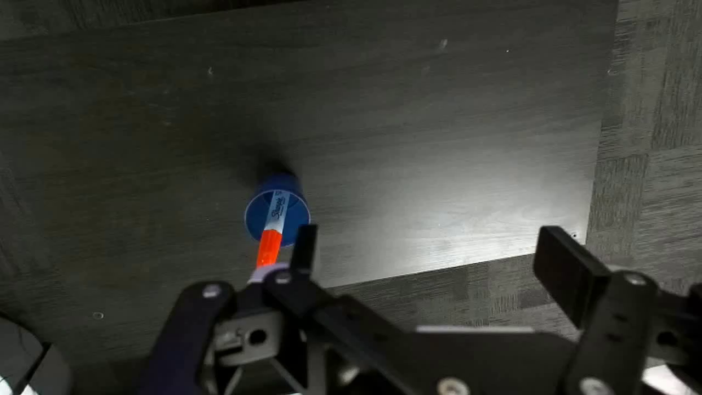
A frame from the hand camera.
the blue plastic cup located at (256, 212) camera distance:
500 millimetres
